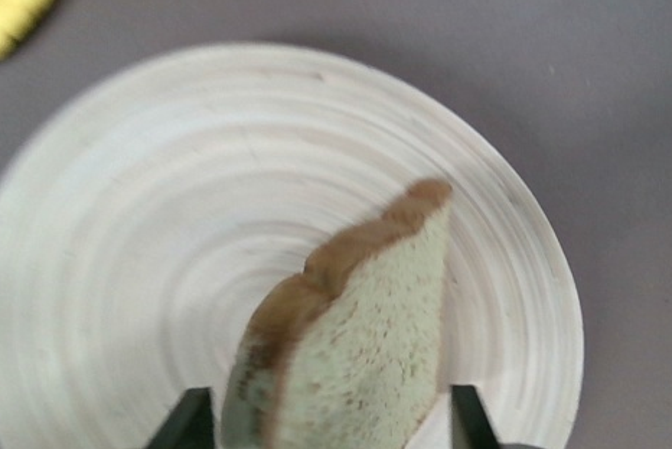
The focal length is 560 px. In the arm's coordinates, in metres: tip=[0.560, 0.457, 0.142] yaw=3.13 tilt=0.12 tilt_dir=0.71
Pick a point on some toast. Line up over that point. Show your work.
Toast: pixel (343, 376)
Where the gripper would land: (331, 407)
Error right in the picture ≈ 0.004 m
Error up in the picture ≈ 0.012 m
Picture right, in the arm's axes = (cos(yaw), sin(yaw)) = (cos(3.13), sin(3.13)) = (-1.000, 0.012)
Picture up, in the arm's axes = (-sin(yaw), cos(yaw)) = (-0.012, -1.000)
Move = error right × picture right + error up × picture up = 0.004 × (-1.000, 0.012) + 0.012 × (-0.012, -1.000) = (-0.004, -0.012) m
Goal = tip + move = (0.560, 0.457) + (-0.004, -0.012) = (0.556, 0.445) m
Distance to move = √((-0.004)² + (-0.012)²) = 0.013 m
Lined up already (within 0.02 m)? 0.013 < 0.02, so yes
